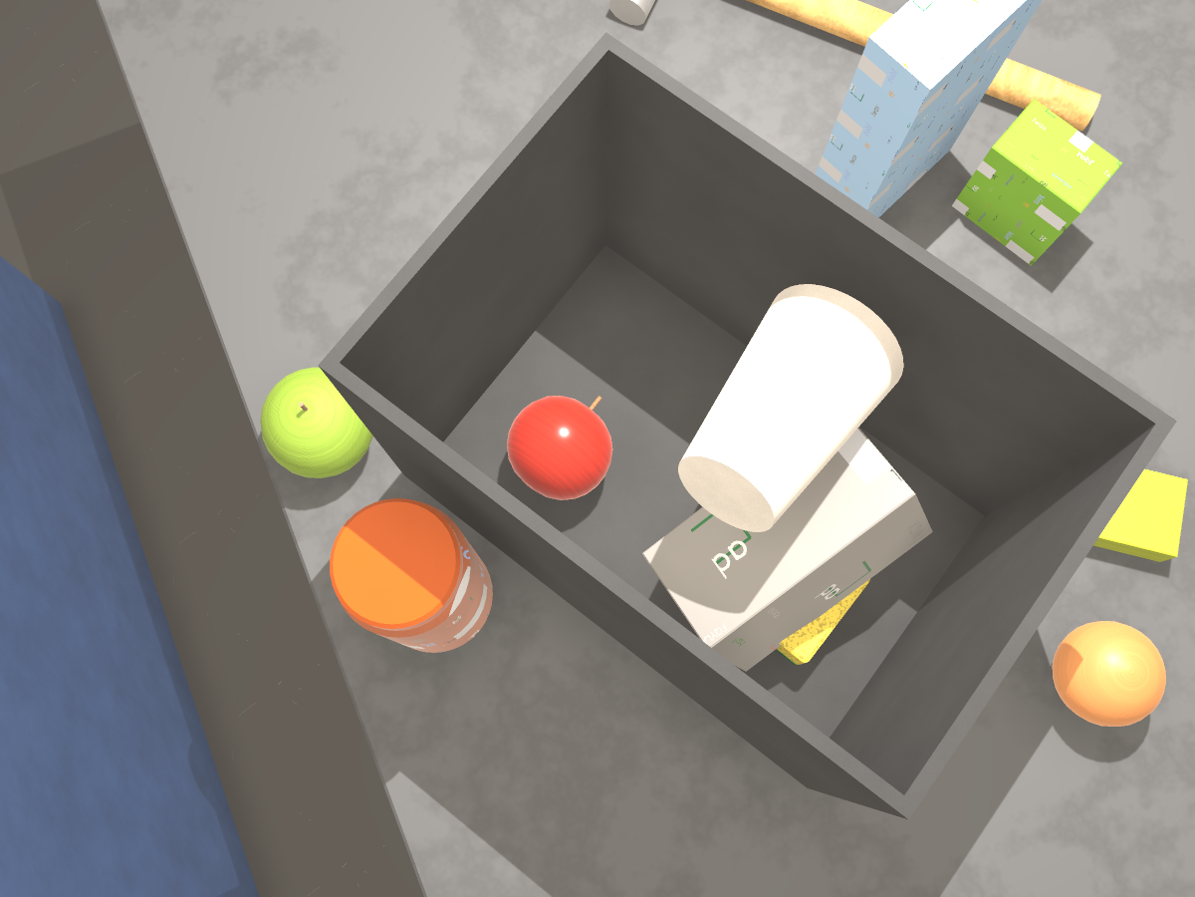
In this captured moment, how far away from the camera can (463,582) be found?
0.55 meters

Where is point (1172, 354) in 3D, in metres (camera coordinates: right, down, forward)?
(0.360, -0.059, 0.713)

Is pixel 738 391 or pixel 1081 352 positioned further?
pixel 1081 352

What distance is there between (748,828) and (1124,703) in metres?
0.22

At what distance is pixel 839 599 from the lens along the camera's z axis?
25.03 inches

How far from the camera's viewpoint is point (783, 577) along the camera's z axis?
0.58 meters

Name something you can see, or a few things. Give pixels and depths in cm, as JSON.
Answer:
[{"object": "ball", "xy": [1108, 674], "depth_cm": 61.2}, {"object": "cup", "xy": [790, 405], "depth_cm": 52.0}]

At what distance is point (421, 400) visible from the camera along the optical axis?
1.997ft

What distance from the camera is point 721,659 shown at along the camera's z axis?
45.3cm

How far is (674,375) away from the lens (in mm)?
707

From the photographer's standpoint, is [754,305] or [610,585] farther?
[754,305]

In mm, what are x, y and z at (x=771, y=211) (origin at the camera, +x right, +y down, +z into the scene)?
(83, -113, 543)

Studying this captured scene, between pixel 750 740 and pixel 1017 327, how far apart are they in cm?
27.5

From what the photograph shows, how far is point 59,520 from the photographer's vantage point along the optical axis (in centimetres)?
108.7

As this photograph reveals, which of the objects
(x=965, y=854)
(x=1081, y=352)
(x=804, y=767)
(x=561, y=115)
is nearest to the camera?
(x=561, y=115)

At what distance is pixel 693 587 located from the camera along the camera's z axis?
593 millimetres

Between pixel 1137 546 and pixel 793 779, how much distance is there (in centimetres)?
24.2

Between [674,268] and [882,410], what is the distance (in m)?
0.15
